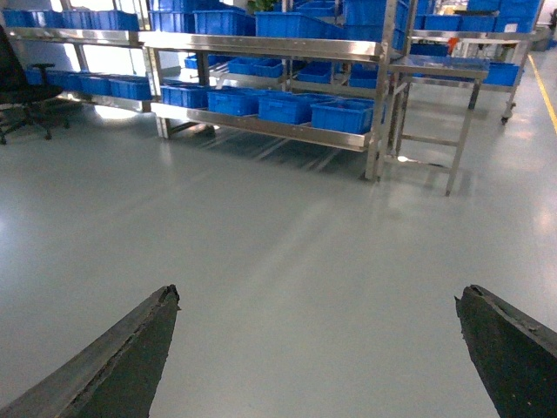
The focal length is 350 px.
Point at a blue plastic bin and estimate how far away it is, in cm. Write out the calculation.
Position in the image: (349, 117)
Edges: (312, 116), (372, 116)
Apparent size = 372 - 312 = 60 px
Physical size ≈ 39.3 cm
Distance from the camera = focal length * physical size / apparent size = 350 * 39.3 / 60 = 229.2 cm
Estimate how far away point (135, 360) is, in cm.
7.6
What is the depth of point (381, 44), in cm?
202.6
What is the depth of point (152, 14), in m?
2.628
